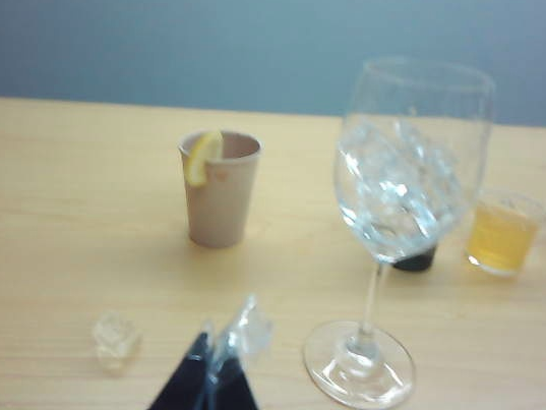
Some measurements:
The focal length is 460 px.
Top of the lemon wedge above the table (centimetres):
11
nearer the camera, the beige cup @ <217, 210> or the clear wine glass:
clear wine glass
